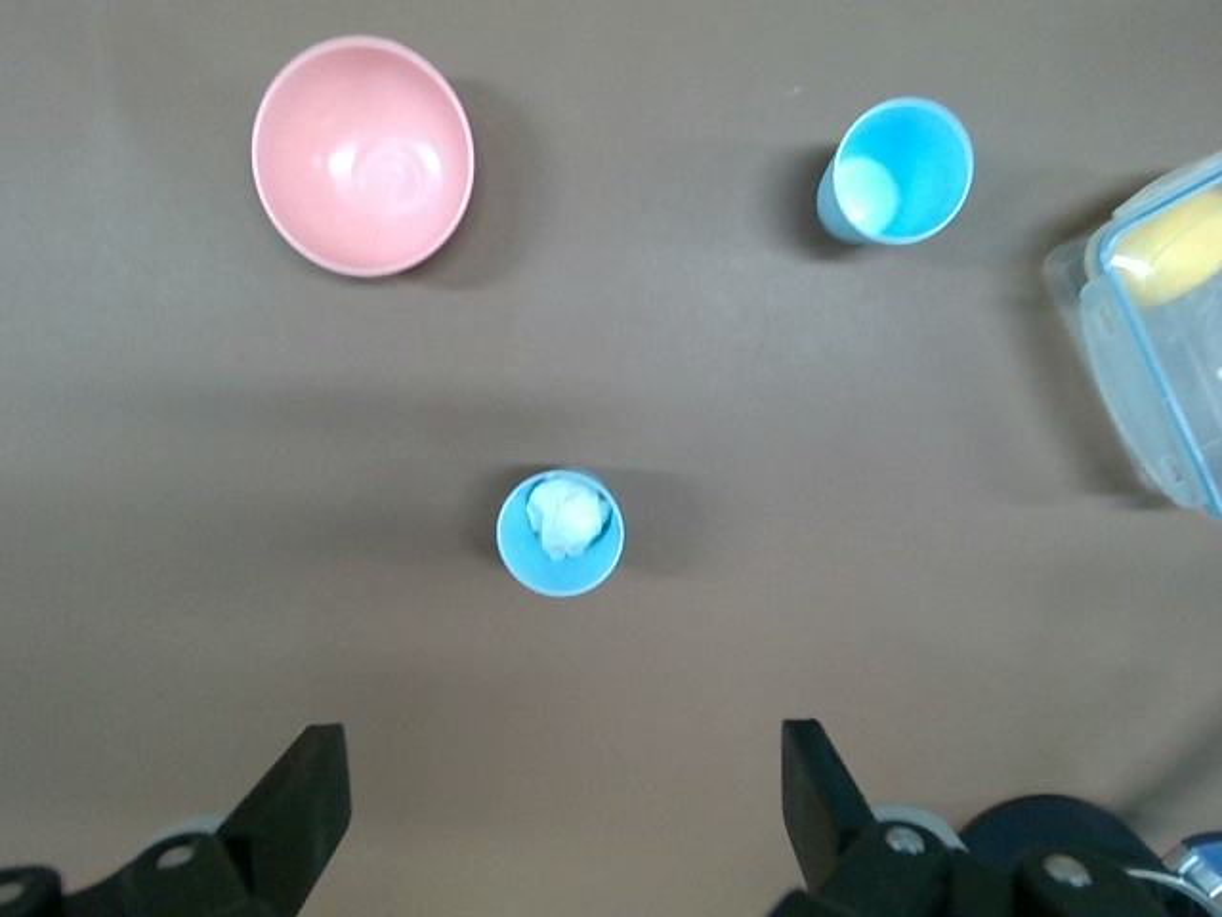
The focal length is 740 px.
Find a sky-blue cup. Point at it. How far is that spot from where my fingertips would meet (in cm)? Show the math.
Where the fingertips would meet: at (567, 730), depth ≈ 16.4 cm
Sky-blue cup: at (898, 180), depth ≈ 47.3 cm
Forward = object depth - fingertip depth = 47.3 - 16.4 = 30.9 cm
Right of the fingertips ≈ 19.3 cm
Down from the fingertips ≈ -24.1 cm
Straight-line distance = √(forward² + right² + down²) = √(30.9² + 19.3² + (-24.1)²) = 43.7 cm
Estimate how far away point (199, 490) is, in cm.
52.8
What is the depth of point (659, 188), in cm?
48.5
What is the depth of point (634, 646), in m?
0.54
